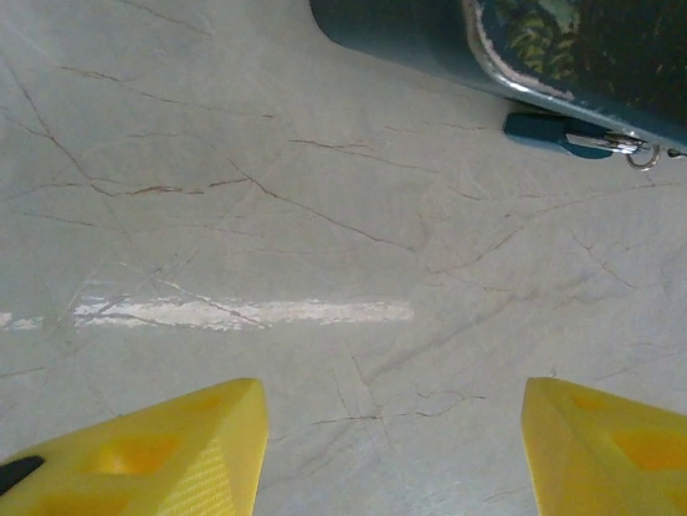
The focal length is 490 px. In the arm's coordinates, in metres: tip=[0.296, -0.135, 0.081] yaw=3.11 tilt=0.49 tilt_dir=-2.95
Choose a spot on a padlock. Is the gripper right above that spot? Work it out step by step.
Padlock: pixel (539, 131)
Spot straight below the gripper: (294, 273)
Error right in the image ≈ 0.075 m
Error up in the image ≈ 0.039 m
Image right, in the arm's axes = (cos(yaw), sin(yaw)) = (cos(3.11), sin(3.11)) = (-1.000, 0.032)
Image up, in the arm's axes = (-sin(yaw), cos(yaw)) = (-0.032, -1.000)
Move = error right × image right + error up × image up = 0.075 × (-1.000, 0.032) + 0.039 × (-0.032, -1.000) = (-0.076, -0.037) m
Goal = tip + move = (0.296, -0.135) + (-0.076, -0.037) = (0.220, -0.172) m
Distance to move = √((-0.076)² + (-0.037)²) = 0.085 m
Lined up (within 0.02 m)? 0.085 ≥ 0.02, so no
